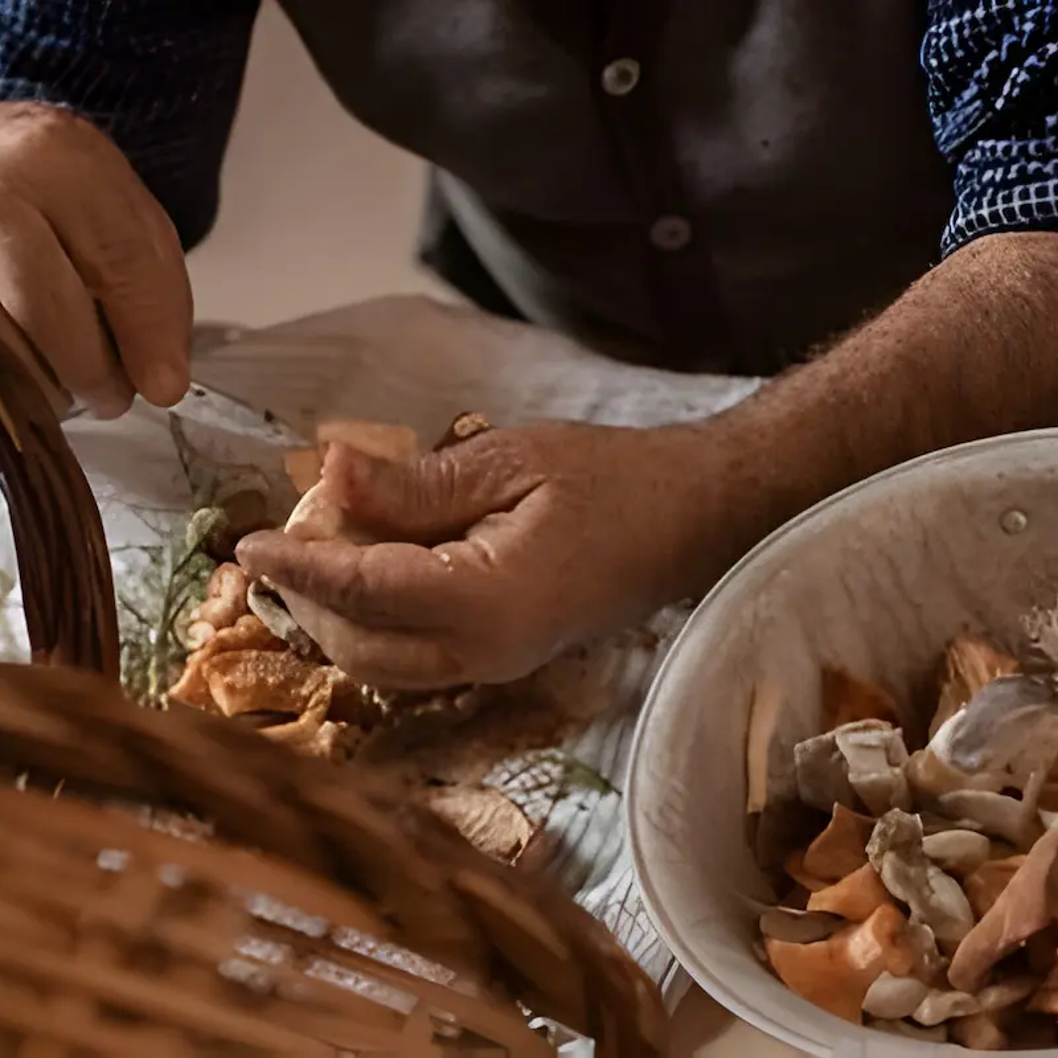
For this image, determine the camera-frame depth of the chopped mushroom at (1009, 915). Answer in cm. 57.6
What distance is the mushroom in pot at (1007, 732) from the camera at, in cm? 61.3
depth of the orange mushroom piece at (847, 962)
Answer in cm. 58.0
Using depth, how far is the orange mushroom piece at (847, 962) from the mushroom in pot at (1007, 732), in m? 0.090
